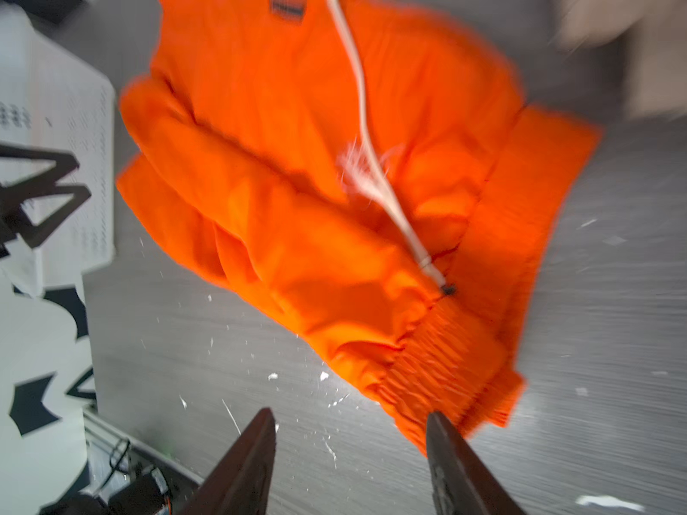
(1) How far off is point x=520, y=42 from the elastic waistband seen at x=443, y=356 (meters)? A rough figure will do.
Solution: 0.21 m.
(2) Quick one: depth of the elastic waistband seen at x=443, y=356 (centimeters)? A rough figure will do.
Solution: 17 cm.
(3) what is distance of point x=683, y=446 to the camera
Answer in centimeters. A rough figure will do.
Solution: 17 cm.
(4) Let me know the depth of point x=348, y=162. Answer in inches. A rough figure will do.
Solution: 10 in.
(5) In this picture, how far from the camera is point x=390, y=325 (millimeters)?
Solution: 184 mm.
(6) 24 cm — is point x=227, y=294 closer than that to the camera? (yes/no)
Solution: No.
